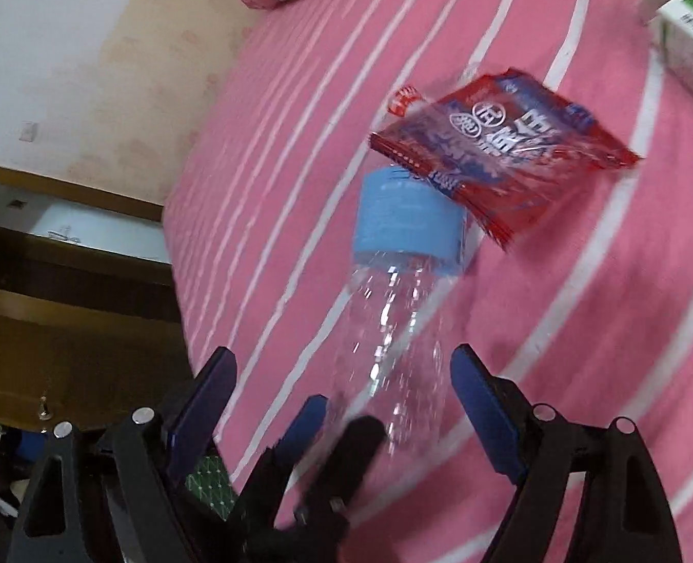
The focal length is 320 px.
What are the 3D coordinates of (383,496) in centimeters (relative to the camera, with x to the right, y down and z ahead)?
(2.7, 15.2, 18.5)

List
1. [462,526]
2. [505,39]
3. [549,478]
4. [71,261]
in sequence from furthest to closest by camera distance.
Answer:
[71,261]
[505,39]
[462,526]
[549,478]

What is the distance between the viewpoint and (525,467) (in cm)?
5.9

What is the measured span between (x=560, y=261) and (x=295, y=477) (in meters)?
0.263

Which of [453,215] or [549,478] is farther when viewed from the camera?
[453,215]

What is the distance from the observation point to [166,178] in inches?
46.47

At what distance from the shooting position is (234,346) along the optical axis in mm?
372

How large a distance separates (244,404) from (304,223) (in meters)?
0.218

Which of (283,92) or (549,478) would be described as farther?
(283,92)

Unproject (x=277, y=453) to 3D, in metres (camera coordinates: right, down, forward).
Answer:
(-0.045, 0.114, 0.184)

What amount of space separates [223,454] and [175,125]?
126.5 centimetres

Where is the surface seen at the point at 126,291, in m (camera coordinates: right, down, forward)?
(-1.779, 0.100, 2.121)

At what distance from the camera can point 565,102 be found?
0.121 m

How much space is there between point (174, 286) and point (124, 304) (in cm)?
55.6

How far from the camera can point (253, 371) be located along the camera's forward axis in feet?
1.082

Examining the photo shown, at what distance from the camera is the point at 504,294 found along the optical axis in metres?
0.156

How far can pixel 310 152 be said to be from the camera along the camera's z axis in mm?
315

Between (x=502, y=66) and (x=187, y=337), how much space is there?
624 millimetres

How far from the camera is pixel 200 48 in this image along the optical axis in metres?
0.932

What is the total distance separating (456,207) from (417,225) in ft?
0.082

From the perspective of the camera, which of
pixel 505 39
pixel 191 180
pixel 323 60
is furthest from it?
pixel 191 180

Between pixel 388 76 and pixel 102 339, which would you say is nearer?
pixel 388 76

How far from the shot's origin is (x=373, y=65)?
0.264 m
